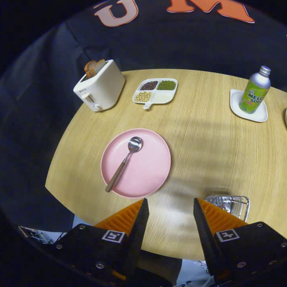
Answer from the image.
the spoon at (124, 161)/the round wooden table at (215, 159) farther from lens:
The spoon
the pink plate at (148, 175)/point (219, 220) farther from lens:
The pink plate at (148, 175)
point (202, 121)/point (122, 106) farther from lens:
Point (122, 106)
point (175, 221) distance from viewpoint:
25.7 cm
